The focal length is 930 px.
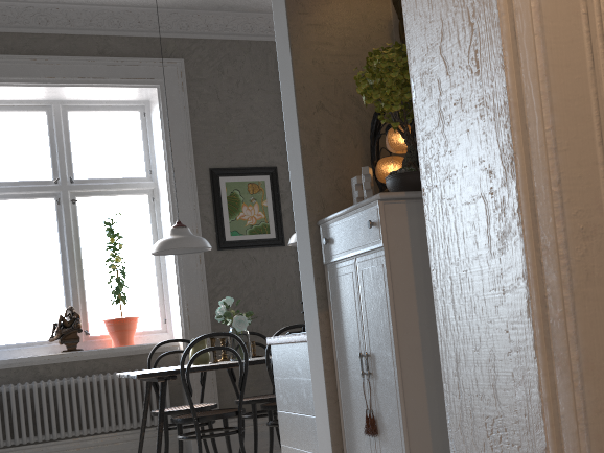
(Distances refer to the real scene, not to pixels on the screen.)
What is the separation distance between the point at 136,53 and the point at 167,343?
2133mm

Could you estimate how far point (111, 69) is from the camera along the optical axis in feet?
22.9

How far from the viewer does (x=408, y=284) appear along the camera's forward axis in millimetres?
3079

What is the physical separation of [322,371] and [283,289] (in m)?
3.51

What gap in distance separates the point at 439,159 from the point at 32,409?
5.56 m

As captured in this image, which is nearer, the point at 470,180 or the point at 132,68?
the point at 470,180

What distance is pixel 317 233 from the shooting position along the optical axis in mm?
3696

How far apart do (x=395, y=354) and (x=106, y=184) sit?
461 centimetres

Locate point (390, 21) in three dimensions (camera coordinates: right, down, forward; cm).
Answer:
(37, -85, 392)

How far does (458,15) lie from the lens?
1676 mm

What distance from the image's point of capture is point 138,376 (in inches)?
214

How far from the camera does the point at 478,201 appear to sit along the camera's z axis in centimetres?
164

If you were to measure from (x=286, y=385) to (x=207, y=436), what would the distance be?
3.99 feet

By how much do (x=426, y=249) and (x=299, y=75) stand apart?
103 cm

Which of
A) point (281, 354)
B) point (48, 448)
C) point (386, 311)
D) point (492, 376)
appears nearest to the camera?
point (492, 376)

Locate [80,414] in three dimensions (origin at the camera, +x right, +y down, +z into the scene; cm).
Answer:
(-156, 135, 677)

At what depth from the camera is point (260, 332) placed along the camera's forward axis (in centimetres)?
705

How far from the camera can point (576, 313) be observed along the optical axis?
1.48m

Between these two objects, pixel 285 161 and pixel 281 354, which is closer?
pixel 281 354

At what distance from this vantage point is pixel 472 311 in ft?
5.51

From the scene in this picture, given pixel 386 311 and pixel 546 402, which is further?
pixel 386 311

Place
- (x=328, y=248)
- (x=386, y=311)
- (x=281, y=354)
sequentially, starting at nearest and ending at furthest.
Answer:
(x=386, y=311), (x=328, y=248), (x=281, y=354)

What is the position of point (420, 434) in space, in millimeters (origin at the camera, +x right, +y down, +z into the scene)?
(391, 692, 3016)
